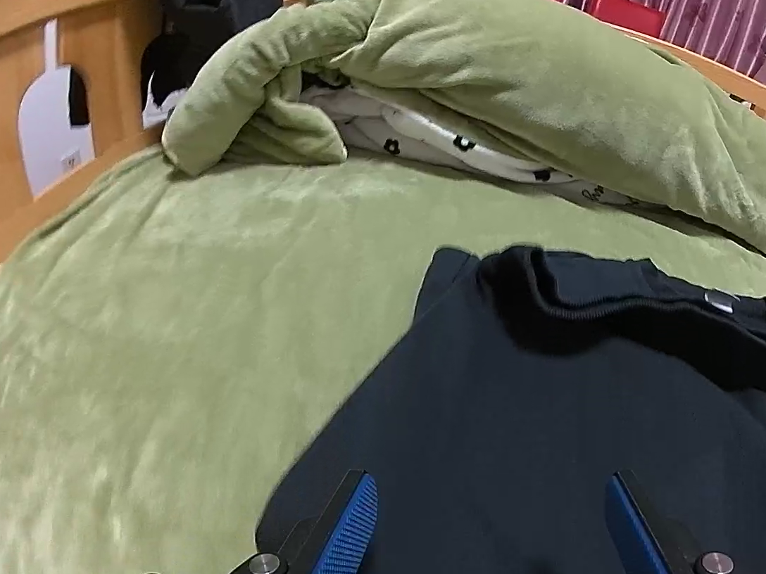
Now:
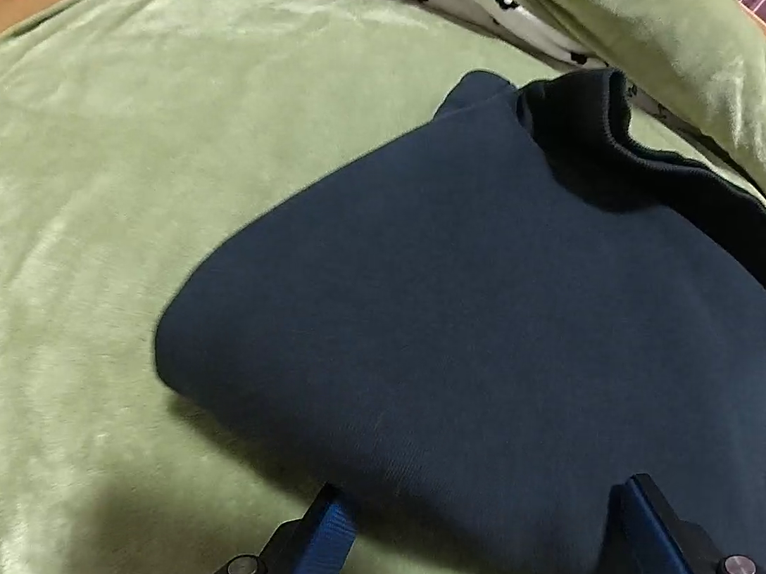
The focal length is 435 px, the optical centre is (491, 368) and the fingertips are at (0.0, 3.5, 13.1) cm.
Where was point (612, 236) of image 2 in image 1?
[571, 380]
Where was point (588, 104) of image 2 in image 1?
[522, 281]
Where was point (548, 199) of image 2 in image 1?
[511, 370]
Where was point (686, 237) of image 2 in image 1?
[633, 360]
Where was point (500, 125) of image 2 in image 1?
[465, 310]
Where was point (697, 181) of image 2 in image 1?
[630, 312]
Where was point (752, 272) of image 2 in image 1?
[699, 370]
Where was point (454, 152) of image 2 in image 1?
[429, 356]
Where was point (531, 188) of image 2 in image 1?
[495, 366]
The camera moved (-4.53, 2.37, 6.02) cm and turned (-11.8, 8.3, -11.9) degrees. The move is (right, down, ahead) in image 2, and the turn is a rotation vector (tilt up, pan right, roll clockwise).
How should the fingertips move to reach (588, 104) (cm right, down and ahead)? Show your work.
In image 1: (522, 281)
Lens distortion: too large to triangulate
Depth ≈ 16.4 cm
Right of the camera ≈ 4.3 cm
Down from the camera ≈ -11.7 cm
From the fingertips = (right, down, depth) − fingertips = (4.3, -11.7, 16.4) − (0.0, 3.5, 13.1) = (4.3, -15.2, 3.3) cm
Between the fingers? no
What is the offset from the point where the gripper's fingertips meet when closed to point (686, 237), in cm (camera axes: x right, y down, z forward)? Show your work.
In image 1: (633, 360)
Lens distortion: too large to triangulate
Depth ≈ 19.3 cm
Right of the camera ≈ 9.7 cm
Down from the camera ≈ -6.5 cm
From the fingertips = (right, down, depth) − fingertips = (9.7, -6.5, 19.3) − (0.0, 3.5, 13.1) = (9.7, -10.0, 6.2) cm
Between the fingers? no
